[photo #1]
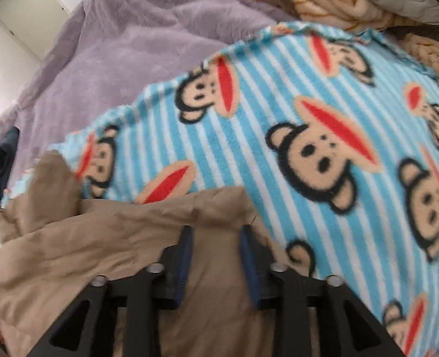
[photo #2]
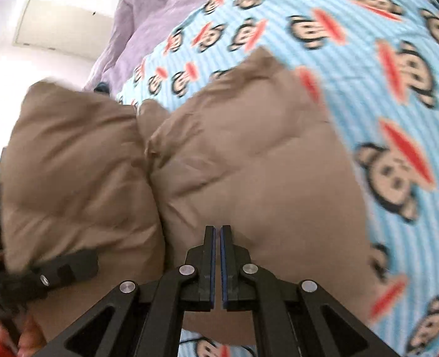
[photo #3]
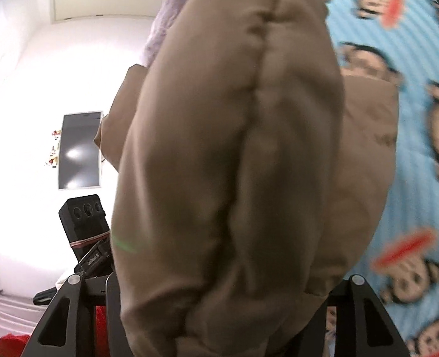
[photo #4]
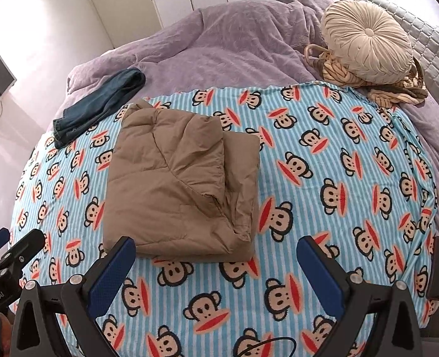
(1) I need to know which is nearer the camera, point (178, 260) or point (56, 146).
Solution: Point (178, 260).
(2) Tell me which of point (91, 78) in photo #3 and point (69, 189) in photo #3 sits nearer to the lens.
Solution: Point (69, 189) in photo #3.
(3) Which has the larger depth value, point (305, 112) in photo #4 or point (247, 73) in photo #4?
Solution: Point (247, 73) in photo #4.
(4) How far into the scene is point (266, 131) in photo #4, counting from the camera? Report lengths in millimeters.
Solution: 461 mm.
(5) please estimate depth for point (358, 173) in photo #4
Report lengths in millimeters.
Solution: 363 mm.
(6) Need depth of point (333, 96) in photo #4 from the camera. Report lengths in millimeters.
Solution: 475 mm.
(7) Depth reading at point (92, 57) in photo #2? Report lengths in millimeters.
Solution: 1920 mm.
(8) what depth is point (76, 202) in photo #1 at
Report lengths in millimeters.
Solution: 153 mm.
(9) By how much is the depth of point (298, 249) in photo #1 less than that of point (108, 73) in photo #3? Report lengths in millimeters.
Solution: 1392 mm.
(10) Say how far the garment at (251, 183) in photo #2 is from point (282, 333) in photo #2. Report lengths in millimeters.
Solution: 119 mm.
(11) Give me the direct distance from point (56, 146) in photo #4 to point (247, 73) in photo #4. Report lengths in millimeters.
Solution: 770 mm.
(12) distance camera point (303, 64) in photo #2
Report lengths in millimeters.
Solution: 158 mm.
